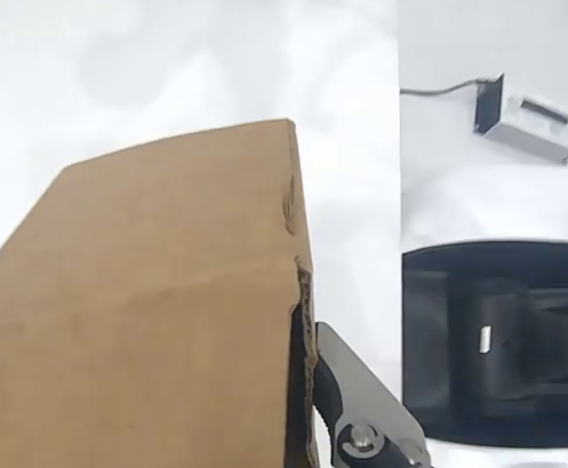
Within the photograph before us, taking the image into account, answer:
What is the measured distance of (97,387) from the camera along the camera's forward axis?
7.1cm

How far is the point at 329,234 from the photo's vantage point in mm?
279

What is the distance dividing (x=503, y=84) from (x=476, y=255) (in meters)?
0.610

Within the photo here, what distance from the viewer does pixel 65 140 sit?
26.4 cm

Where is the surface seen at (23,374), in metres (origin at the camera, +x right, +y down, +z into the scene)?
(-0.048, 0.025, 0.074)

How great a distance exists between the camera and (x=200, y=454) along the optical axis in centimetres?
6.4

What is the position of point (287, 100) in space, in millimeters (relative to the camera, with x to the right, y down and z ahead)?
(3, -87, 302)

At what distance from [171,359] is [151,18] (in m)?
0.281

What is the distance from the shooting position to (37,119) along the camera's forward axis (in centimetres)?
26.4

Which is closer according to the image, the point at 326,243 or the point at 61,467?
the point at 61,467

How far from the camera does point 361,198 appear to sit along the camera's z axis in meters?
0.291

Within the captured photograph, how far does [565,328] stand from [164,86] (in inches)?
26.50

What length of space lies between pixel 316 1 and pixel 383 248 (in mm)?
183

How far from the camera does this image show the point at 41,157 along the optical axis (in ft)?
0.846

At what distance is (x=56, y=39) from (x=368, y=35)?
206 millimetres

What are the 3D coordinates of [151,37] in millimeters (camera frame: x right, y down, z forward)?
(-83, -122, 295)

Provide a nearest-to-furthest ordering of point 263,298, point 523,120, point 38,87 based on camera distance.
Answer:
point 263,298 < point 38,87 < point 523,120

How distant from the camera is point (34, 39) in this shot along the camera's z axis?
0.278 m

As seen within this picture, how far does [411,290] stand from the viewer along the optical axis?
691mm

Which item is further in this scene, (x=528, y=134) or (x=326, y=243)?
(x=528, y=134)

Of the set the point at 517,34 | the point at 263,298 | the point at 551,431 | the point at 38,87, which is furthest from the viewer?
the point at 517,34

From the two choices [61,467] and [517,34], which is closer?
[61,467]

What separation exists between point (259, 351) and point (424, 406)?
60.4 centimetres
